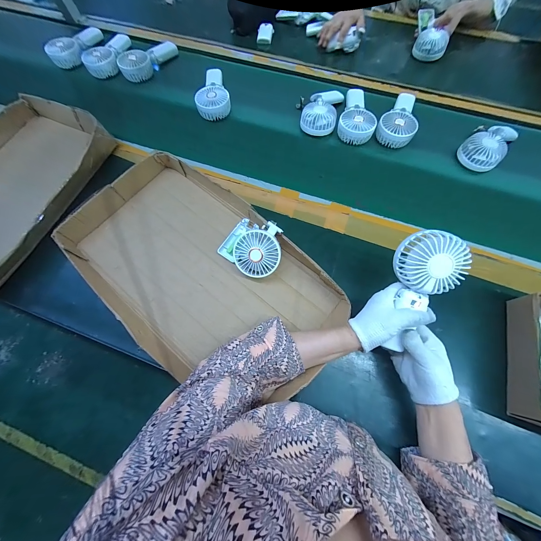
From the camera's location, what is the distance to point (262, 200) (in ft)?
1.71

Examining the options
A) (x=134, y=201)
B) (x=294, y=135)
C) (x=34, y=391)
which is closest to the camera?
(x=134, y=201)

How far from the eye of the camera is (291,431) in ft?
0.83

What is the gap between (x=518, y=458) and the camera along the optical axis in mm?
359

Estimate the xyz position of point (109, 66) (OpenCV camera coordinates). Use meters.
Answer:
(-0.473, -0.599, 0.677)

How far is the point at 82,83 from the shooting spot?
72.4 centimetres

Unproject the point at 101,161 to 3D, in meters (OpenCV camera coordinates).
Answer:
(-0.402, -0.257, 0.547)

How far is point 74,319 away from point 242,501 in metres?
0.46

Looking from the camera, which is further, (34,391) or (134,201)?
(34,391)

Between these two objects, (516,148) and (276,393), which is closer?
(276,393)

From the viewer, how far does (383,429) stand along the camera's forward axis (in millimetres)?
378

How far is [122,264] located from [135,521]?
448 mm

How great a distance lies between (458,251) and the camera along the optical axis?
0.30 metres

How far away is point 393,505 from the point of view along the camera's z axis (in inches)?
8.75

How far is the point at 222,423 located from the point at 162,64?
956 mm

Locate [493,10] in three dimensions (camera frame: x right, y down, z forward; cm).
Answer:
(66.6, -77.9, 69.0)

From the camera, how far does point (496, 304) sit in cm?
43.8

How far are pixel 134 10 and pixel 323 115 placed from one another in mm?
1082

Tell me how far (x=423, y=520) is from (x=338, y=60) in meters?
1.03

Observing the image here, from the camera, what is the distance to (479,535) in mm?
270

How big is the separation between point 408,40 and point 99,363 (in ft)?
5.61

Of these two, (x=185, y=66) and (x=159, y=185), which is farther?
(x=185, y=66)

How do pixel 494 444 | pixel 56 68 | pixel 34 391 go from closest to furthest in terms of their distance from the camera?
1. pixel 494 444
2. pixel 56 68
3. pixel 34 391
